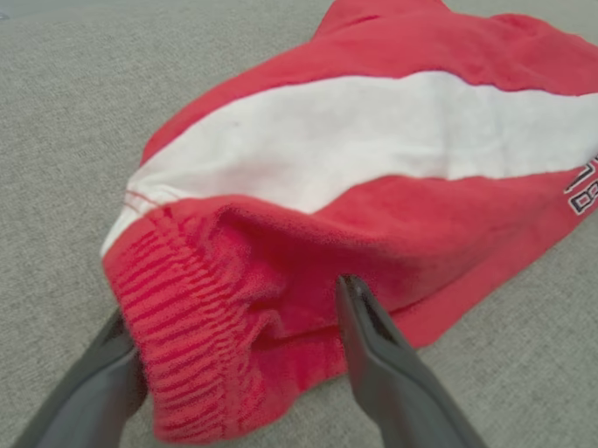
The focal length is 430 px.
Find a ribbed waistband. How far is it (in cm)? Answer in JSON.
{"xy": [186, 350], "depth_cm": 8.7}
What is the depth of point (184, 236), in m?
0.089
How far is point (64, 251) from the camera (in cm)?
15.2
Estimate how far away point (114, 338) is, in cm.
8.6
